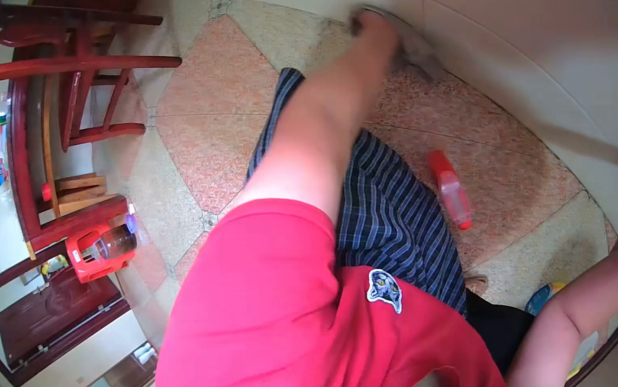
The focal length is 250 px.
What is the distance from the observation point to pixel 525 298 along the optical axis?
471 millimetres

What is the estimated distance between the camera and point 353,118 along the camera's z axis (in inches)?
10.01

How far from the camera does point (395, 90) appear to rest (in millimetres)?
516

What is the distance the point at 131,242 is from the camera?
1311mm

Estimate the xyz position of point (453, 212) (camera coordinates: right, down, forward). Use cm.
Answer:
(18.8, 2.5, 28.6)

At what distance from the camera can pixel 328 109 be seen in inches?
9.02

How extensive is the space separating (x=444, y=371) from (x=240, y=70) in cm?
81.1

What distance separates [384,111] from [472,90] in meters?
0.22

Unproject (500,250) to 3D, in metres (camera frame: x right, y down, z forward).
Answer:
(0.494, 0.149, 0.492)

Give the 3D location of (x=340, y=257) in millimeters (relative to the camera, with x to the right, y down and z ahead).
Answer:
(46, 93, 356)

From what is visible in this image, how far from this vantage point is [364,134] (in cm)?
34.7

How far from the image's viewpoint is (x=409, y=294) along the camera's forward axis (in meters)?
0.21

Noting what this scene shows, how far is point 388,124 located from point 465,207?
32.5cm

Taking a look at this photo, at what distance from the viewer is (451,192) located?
11.05 inches

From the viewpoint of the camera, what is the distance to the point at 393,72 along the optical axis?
1.645ft

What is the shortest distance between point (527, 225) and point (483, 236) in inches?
5.22
